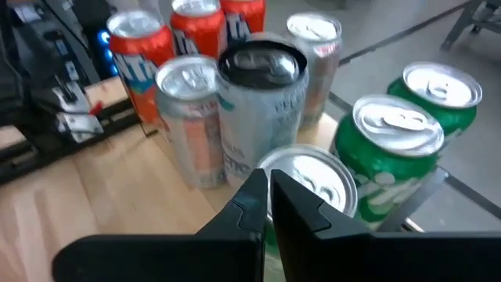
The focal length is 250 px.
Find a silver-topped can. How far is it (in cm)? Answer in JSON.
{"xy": [185, 98], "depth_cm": 18.2}
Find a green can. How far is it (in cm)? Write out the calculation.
Position in the image: (387, 144)
Endpoints: (340, 121), (418, 187)
Apparent span = √((418 - 340)² + (187 - 121)²) = 102 px
Real span ≈ 6.7 cm
Depth = focal length · real span / apparent span = 250 · 6.7 / 102 = 16.4 cm
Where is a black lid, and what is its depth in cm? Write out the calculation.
Position in the image: (260, 63)
Endpoints: (218, 65), (306, 65)
Apparent span = 306 - 218 = 88 px
Real span ≈ 5.2 cm
Depth = focal length · real span / apparent span = 250 · 5.2 / 88 = 14.8 cm
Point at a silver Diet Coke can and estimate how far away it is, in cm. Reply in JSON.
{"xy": [314, 28], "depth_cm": 24.7}
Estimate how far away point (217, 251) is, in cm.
3.4
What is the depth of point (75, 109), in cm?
51.9
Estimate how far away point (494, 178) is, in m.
1.41
